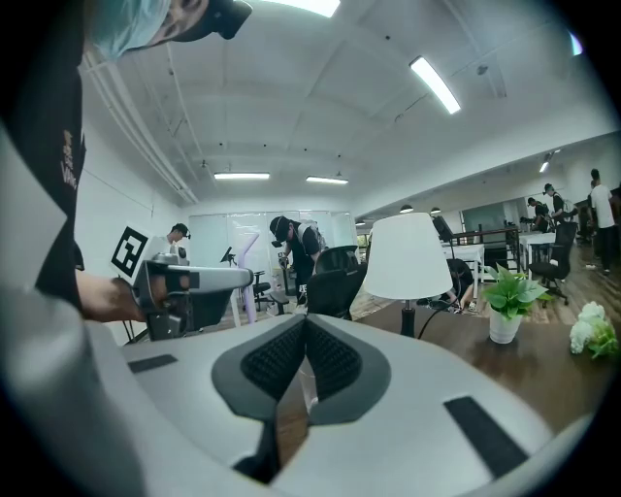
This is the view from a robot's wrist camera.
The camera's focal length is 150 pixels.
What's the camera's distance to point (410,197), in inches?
Maybe 129.9 in.
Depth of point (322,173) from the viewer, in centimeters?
Depth: 462.5 cm.
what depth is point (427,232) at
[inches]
10.2 in.
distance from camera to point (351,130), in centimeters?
Roughly 292.7 cm.
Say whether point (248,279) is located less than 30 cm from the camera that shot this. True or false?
True
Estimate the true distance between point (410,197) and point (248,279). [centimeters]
My estimate is 434.5 cm.
